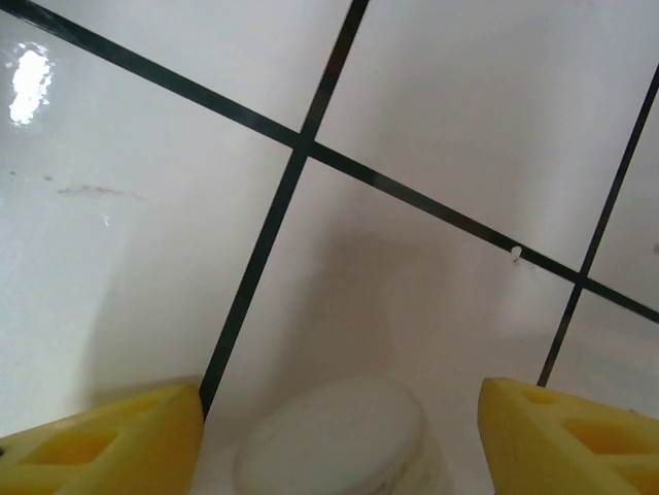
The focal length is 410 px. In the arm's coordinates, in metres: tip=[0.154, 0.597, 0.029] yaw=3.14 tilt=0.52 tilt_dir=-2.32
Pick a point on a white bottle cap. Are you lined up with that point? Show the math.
White bottle cap: pixel (336, 450)
Going straight down, the gripper lands at: (321, 383)
Gap right in the image ≈ 0.004 m
Gap up in the image ≈ -0.019 m
Image right, in the arm's axes = (cos(yaw), sin(yaw)) = (cos(3.14), sin(3.14)) = (-1.000, 0.002)
Image up, in the arm's axes = (-sin(yaw), cos(yaw)) = (-0.002, -1.000)
Move = gap right * image right + gap up * image up = 0.004 * (-1.000, 0.002) + (-0.019) * (-0.002, -1.000) = (-0.004, 0.019) m
New position = tip + move = (0.154, 0.597) + (-0.004, 0.019) = (0.150, 0.616) m
Length of the move = sqrt((-0.004)^2 + 0.019^2) = 0.019 m
Lined up (within 0.02 m)? 0.019 < 0.02, so yes
